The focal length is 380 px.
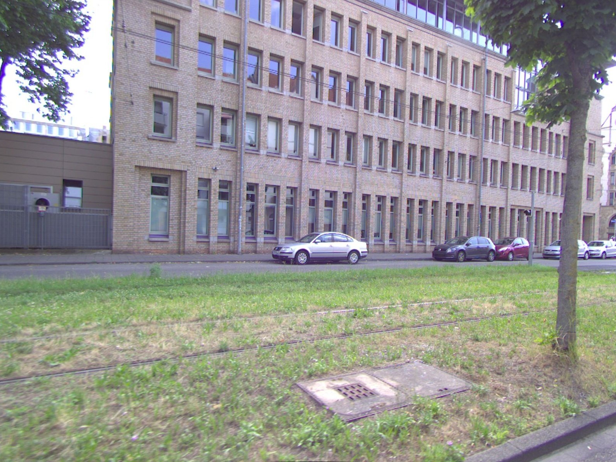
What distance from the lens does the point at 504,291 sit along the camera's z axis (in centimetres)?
924

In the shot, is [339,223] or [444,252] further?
[339,223]

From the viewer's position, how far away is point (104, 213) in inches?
665

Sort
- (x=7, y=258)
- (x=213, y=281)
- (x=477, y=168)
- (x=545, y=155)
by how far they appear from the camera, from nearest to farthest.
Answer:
(x=213, y=281), (x=7, y=258), (x=477, y=168), (x=545, y=155)

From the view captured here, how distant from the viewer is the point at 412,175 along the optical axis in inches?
1009

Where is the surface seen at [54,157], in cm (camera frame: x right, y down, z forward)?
(-1218, -341, 1848)

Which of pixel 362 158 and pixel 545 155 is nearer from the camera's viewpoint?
pixel 362 158

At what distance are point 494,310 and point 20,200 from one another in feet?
57.4

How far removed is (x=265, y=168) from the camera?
20438mm

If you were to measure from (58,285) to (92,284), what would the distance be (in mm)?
607

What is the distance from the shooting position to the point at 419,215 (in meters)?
26.6

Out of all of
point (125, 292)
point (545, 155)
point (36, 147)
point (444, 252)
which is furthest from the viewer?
point (545, 155)

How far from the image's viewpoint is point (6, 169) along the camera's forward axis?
17.6 m

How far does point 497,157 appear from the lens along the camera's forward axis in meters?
30.0

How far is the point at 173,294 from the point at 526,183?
33183 millimetres

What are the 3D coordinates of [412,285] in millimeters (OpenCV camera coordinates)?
(2711, 1349, 9710)

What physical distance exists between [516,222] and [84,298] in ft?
110

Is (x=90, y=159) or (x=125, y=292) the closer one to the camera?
(x=125, y=292)

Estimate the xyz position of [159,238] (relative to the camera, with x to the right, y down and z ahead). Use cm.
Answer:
(-701, 33, 1806)

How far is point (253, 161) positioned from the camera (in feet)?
66.0

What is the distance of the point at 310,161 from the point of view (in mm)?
21774

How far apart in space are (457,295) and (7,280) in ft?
32.5

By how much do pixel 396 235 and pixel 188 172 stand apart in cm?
1375
